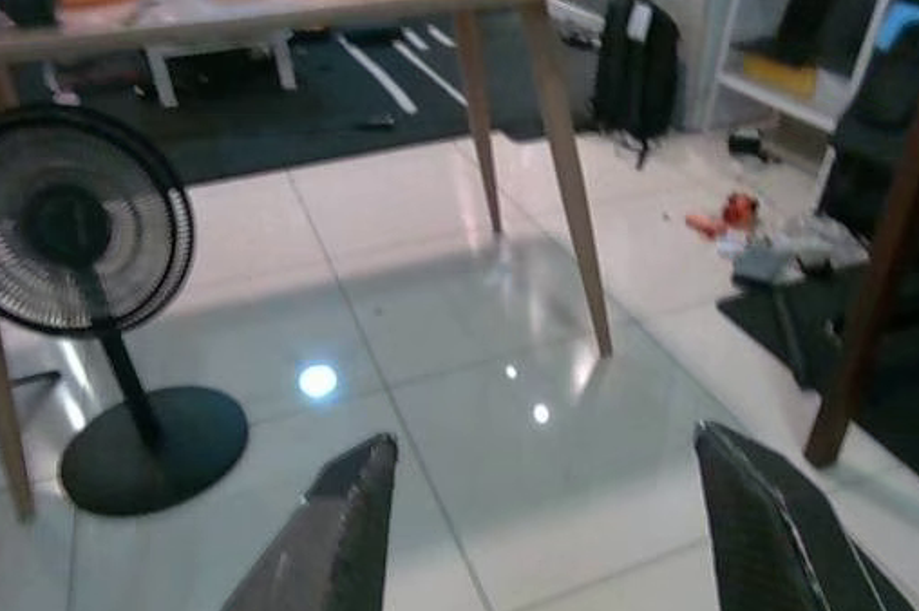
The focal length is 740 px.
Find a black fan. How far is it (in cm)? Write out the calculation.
Location: (62, 210)
Edges: (9, 110), (199, 490)
Apparent span = sqrt((199 - 9)^2 + (490 - 110)^2) = 425 px
Actual span: about 58.5 cm
Distance = focal length * actual span / apparent span = 740 * 58.5 / 425 = 101.9 cm
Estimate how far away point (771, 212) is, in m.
1.873
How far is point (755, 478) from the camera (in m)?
0.085
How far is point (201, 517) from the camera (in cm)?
110.4
